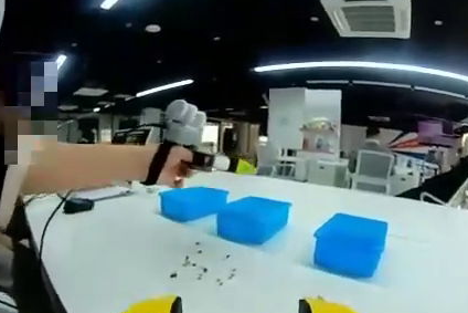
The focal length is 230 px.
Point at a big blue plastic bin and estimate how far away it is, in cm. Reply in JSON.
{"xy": [201, 205], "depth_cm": 58.6}
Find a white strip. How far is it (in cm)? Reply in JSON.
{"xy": [314, 63], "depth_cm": 337.7}
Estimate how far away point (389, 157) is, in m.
2.263
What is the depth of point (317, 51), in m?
3.016
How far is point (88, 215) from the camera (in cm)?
53.5
